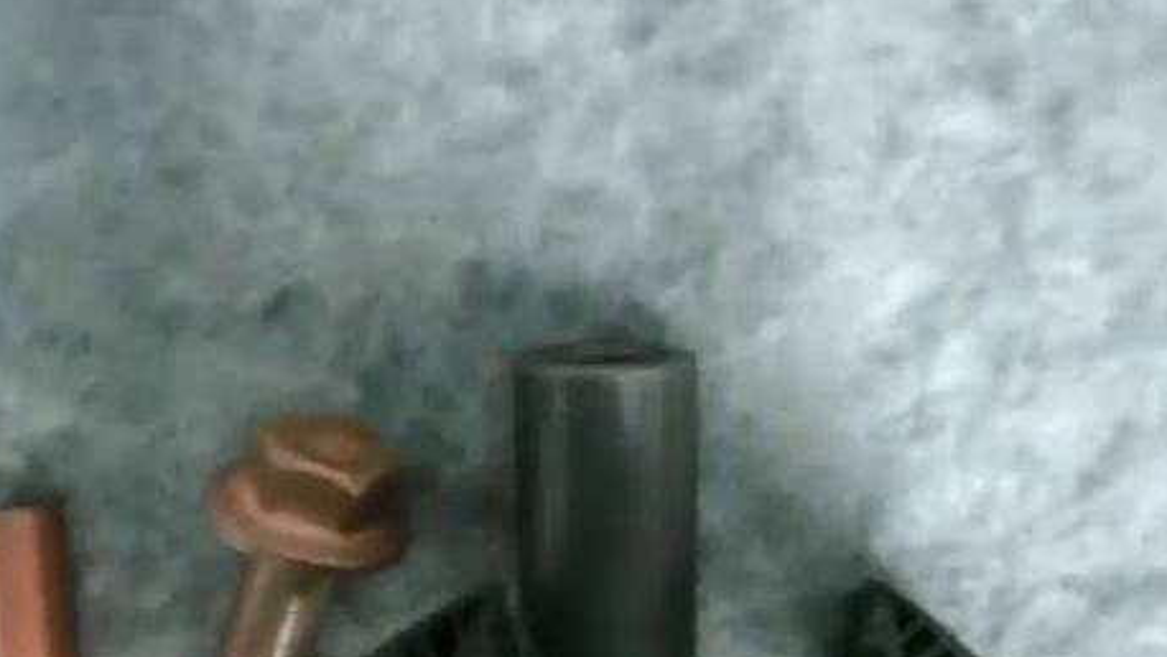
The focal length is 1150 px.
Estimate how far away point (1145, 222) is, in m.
0.125
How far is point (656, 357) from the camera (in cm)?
12.1
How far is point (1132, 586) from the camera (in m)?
0.130
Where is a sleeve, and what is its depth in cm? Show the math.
Pixel: (607, 523)
Edges: (518, 528), (696, 528)
Apparent size = 696 - 518 = 178 px
True size ≈ 1.9 cm
Depth = focal length * true size / apparent size = 1150 * 1.9 / 178 = 12.3 cm
